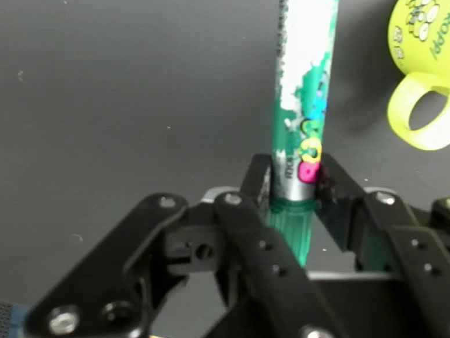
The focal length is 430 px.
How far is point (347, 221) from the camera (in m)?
0.117
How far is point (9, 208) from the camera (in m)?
0.339
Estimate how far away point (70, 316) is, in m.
0.082
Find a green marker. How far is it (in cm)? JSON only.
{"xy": [308, 48], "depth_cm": 13.8}
